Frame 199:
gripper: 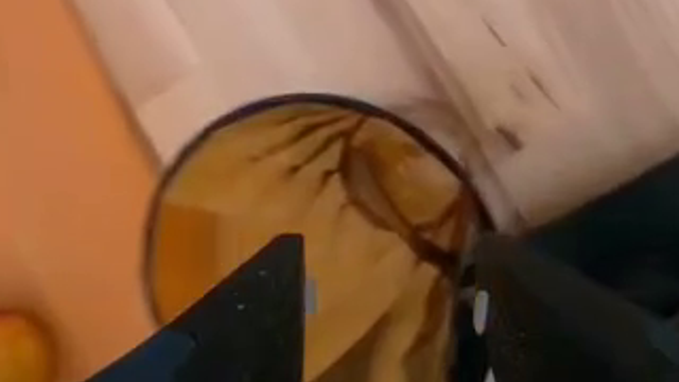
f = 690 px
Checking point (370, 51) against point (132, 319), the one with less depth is point (370, 51).
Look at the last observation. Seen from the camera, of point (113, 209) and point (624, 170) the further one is point (113, 209).
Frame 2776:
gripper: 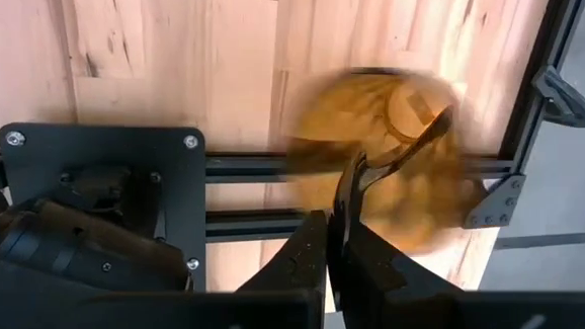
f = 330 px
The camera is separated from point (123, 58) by 228 mm.
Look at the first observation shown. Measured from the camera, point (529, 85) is 294 mm away.
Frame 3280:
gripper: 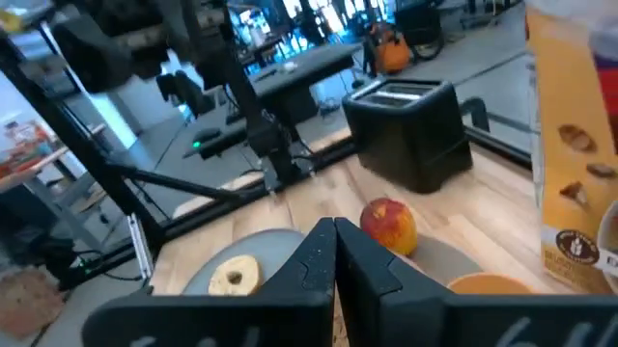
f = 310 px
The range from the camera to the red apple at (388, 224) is 407 mm.
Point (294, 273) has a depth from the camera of 67 mm.
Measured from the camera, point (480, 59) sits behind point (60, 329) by 1281 mm.
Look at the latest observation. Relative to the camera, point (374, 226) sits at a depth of 415 mm.
